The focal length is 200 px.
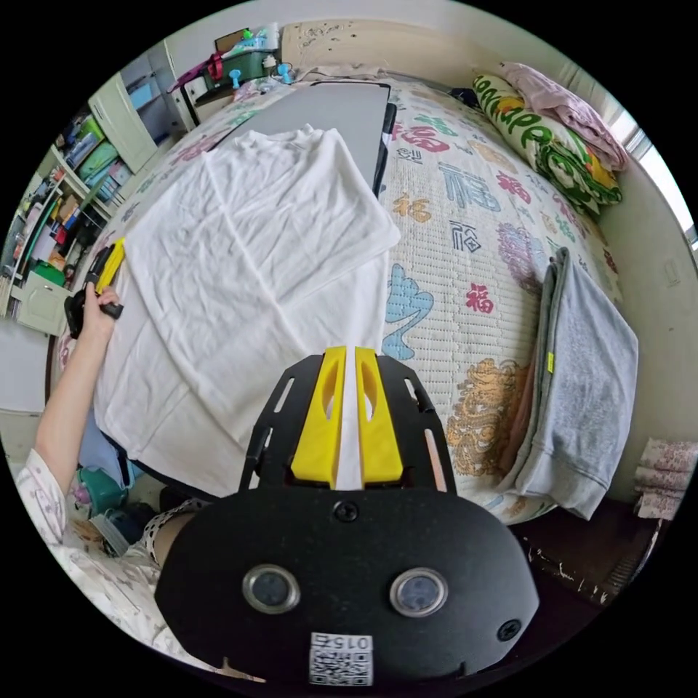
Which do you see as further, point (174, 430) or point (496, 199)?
point (496, 199)

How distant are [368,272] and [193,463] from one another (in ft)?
1.66

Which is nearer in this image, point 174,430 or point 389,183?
point 174,430

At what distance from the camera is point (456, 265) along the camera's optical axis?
0.40m

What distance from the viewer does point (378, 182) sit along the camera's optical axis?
0.41m

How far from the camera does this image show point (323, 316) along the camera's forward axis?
13.52 inches

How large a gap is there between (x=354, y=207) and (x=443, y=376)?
387 mm

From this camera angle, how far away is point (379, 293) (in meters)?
0.37

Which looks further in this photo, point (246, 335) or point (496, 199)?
point (496, 199)

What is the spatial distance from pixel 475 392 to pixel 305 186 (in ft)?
1.91

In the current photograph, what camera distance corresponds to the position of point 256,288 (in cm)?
33.4

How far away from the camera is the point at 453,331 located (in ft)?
1.25

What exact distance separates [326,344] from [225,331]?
7.13 inches

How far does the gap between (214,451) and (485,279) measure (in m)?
0.67

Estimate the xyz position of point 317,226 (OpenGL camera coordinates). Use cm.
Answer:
(-6.1, 26.0, -35.7)

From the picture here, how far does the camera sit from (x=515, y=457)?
29.9cm

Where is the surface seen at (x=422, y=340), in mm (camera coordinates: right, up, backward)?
(140, 33, -373)

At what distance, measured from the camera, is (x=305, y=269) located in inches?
13.62

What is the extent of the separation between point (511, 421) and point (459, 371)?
7.25 inches

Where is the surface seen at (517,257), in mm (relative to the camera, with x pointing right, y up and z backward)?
(470, 280, -413)

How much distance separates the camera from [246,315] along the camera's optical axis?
32.7 centimetres
